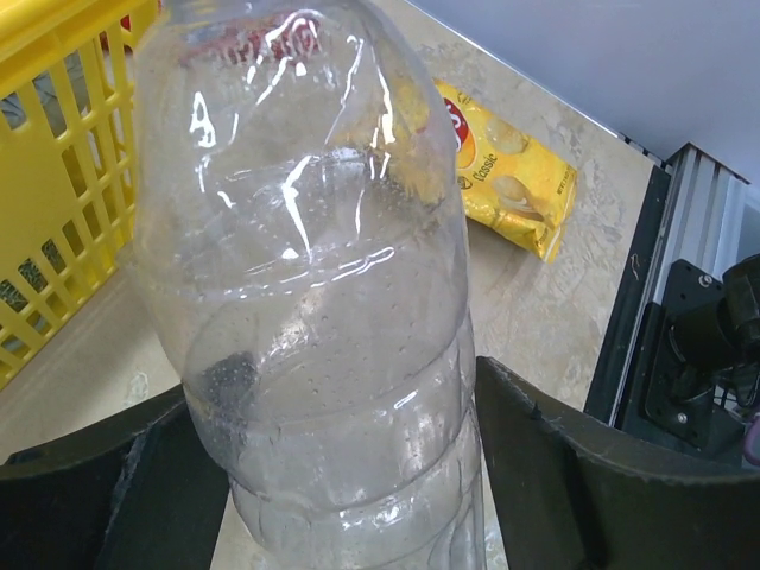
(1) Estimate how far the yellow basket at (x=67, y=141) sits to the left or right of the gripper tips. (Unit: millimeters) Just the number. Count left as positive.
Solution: 141
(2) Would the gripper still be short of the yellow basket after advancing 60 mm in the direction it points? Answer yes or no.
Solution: Yes
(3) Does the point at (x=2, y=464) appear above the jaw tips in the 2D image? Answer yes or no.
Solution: No
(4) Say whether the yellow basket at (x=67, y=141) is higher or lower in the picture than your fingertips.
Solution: Higher
